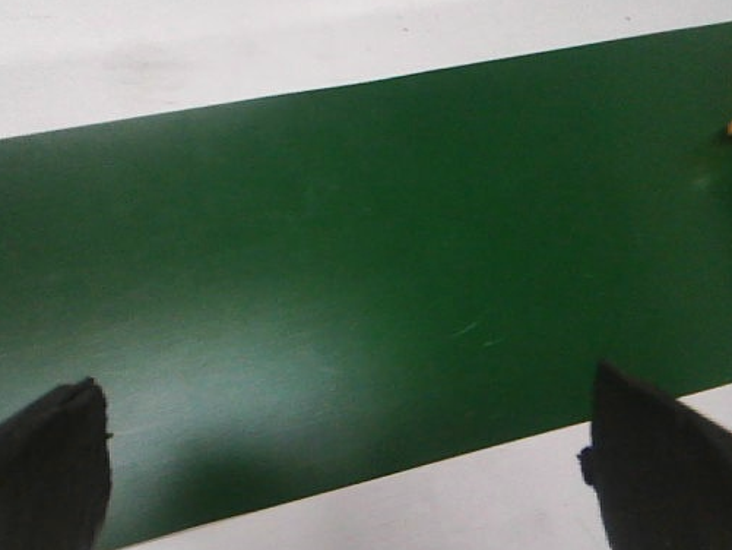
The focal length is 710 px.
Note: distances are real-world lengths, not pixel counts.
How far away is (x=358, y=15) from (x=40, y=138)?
179mm

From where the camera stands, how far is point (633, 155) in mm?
287

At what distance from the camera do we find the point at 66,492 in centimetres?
9.2

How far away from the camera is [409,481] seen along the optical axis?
323 mm

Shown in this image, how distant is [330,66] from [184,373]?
0.185 meters

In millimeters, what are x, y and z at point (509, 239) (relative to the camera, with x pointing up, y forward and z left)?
(14, 280, -56)

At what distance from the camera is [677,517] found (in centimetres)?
8.9

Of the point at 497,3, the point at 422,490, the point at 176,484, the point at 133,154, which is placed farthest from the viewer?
the point at 497,3

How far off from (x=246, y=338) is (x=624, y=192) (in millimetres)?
157

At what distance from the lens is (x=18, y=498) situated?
0.080 meters

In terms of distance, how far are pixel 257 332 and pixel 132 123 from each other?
0.308 feet

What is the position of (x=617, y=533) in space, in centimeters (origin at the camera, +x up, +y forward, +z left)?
(-3.7, 10.4, -3.6)

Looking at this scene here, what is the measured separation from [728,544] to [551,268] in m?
0.205

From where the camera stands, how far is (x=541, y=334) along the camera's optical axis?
273mm

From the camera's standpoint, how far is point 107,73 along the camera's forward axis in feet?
1.122

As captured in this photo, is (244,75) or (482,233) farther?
(244,75)

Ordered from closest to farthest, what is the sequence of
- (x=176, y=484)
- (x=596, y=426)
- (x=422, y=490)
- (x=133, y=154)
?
(x=596, y=426), (x=176, y=484), (x=133, y=154), (x=422, y=490)

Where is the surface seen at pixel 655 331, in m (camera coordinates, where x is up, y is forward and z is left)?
(-0.021, 0.276, -0.110)

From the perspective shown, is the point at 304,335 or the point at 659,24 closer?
the point at 304,335

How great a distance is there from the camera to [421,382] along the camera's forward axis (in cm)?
26.3

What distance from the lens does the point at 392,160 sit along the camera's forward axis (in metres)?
0.283

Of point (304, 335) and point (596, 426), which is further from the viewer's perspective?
point (304, 335)

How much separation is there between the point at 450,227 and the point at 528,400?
71 mm
